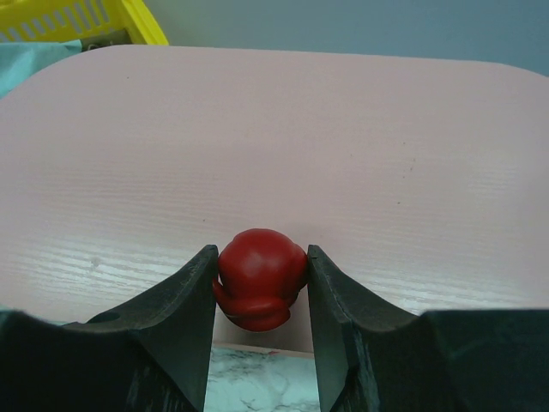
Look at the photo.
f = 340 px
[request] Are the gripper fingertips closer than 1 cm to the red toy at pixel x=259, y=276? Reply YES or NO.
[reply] NO.
